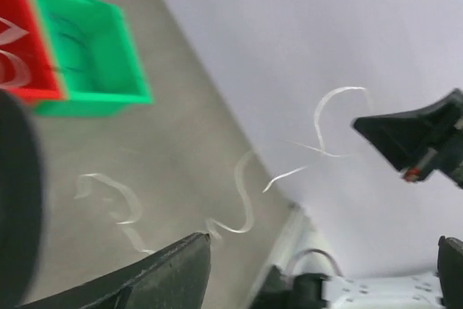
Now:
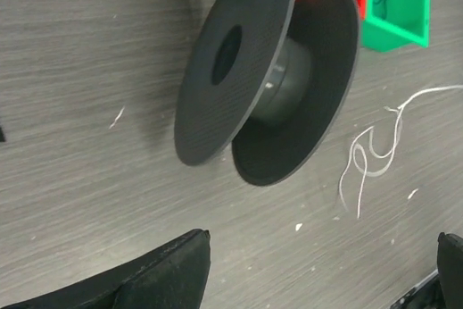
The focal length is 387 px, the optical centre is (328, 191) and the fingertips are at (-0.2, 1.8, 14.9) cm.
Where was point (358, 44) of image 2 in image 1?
[41, 150]
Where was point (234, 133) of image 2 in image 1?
out of view
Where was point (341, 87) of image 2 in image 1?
[38, 196]
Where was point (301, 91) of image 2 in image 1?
out of view
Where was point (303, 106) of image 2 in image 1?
[13, 225]
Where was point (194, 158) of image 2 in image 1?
out of view
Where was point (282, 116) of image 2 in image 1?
out of view
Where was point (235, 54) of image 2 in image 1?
out of view
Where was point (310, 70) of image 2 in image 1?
[0, 186]
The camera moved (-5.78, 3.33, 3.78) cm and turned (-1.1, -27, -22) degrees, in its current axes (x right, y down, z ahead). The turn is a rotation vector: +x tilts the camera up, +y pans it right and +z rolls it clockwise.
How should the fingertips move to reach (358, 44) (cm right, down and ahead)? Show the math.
Same point in image 1: (41, 150)
Lens distortion: small
With the camera's turn undone = (41, 150) rotated by (1.1, 27, 22) degrees = (288, 95)
Parallax in x = 288 - 358 = -70 px
Pixels from centre = 288 - 328 = -40 px
Depth = (focal length × move right - pixels from centre × move ahead) / parallax = (387 × (-5.78) - (-40) × 3.78) / (-70) = (-2236.86 - (-151.2)) / (-70) = -2085.66 / (-70) = 29.8 cm
Right of the camera = (x - centre x) × depth / focal length = (358 - 328) × 29.8 / 387 = 2.3 cm
Down from the camera = (y - centre y) × depth / focal length = (44 - 191) × 29.8 / 387 = -11.3 cm
Offset = (right, down, depth) - fingertips = (2.3, -11.3, 29.8) - (-0.2, 1.8, 14.9) = (2.5, -13.1, 14.9) cm
Is that point where the fingertips would close? no
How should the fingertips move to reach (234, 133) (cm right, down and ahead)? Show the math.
Same point in image 1: out of view, so can't triangulate
Depth by eye ≈ 26.9 cm
Right of the camera = (x - centre x) × depth / focal length = (234 - 328) × 26.9 / 387 = -6.5 cm
Down from the camera = (y - centre y) × depth / focal length = (133 - 191) × 26.9 / 387 = -4.0 cm
Offset = (right, down, depth) - fingertips = (-6.5, -4.0, 26.9) - (-0.2, 1.8, 14.9) = (-6.3, -5.8, 12.0) cm
Is that point where the fingertips would close? no
